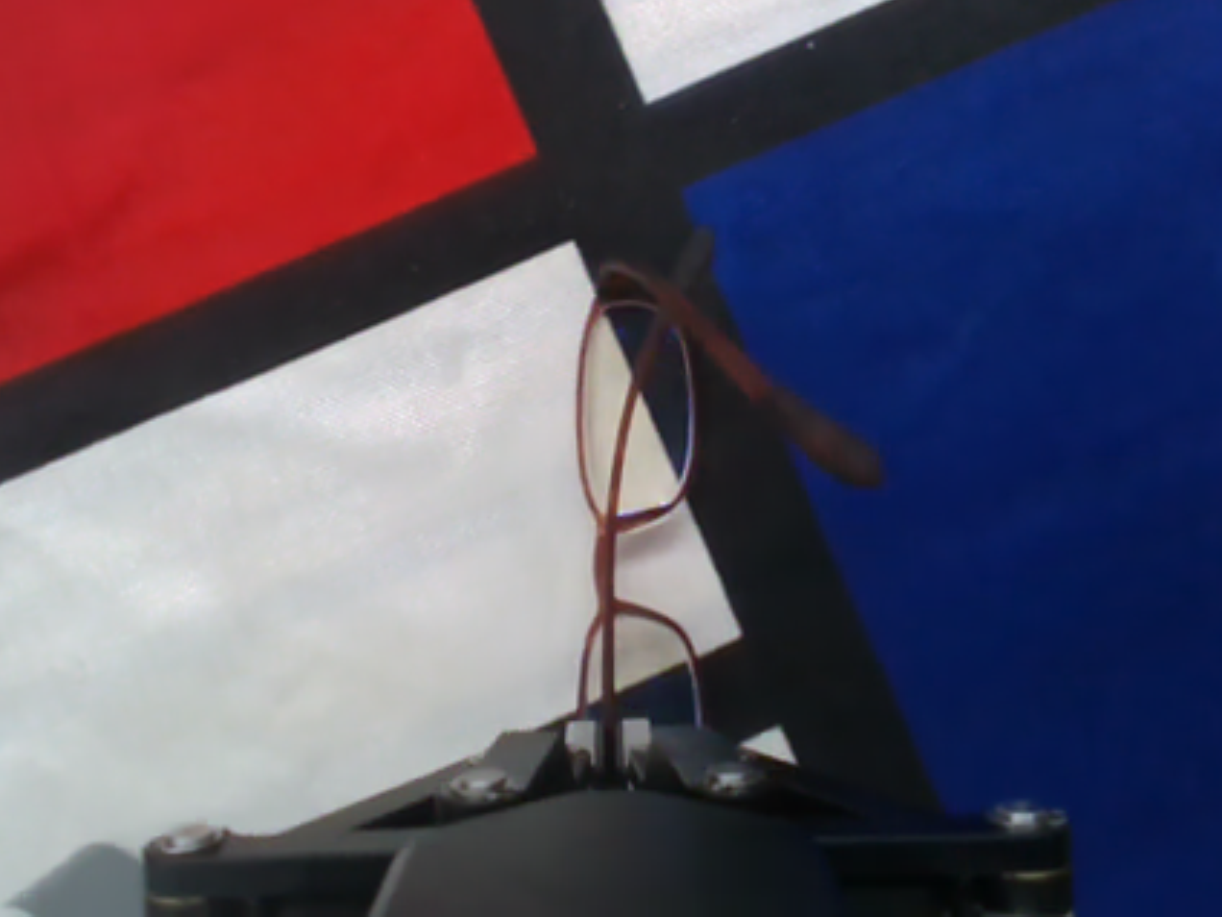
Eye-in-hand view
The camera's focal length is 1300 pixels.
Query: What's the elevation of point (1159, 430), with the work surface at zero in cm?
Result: 0.0
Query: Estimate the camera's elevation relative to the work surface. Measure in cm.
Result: 29.1
